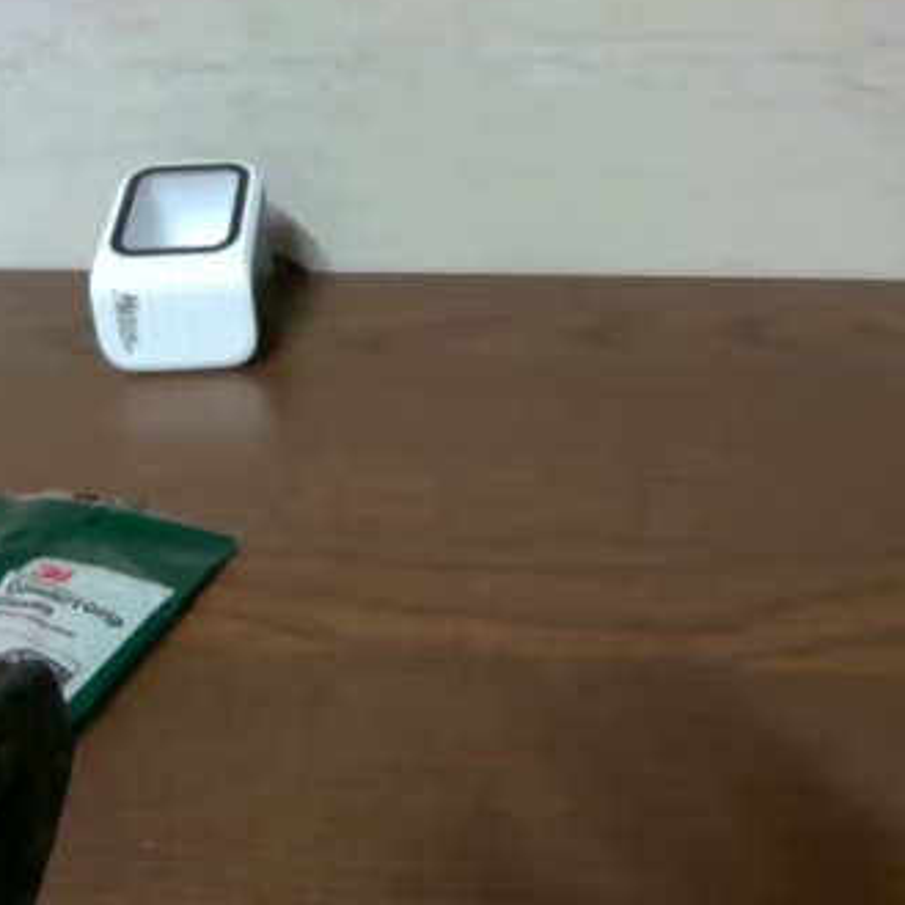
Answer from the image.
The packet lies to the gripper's left.
